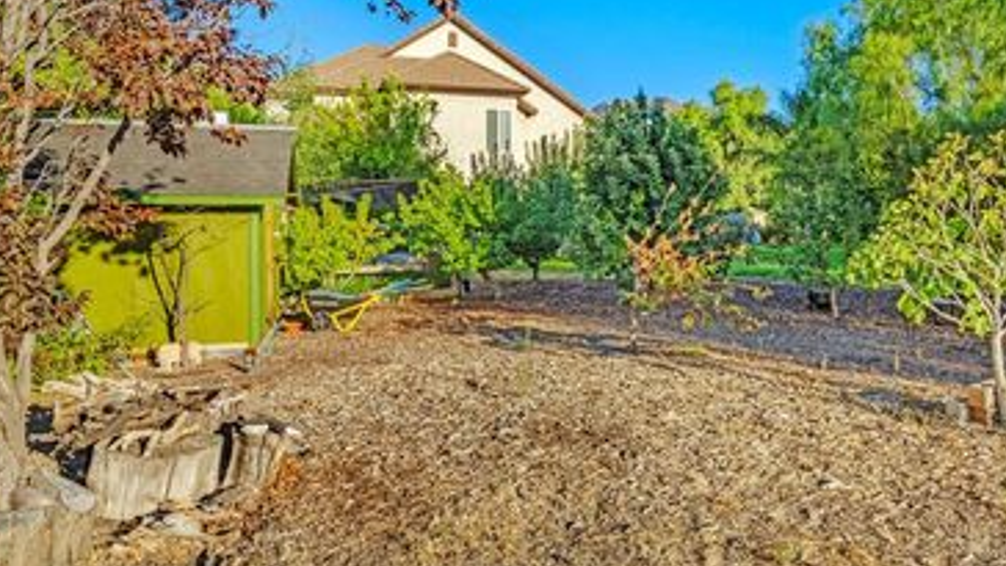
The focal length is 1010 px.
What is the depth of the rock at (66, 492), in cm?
538.9
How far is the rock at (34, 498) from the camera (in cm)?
531.2
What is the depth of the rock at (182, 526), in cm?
557.4
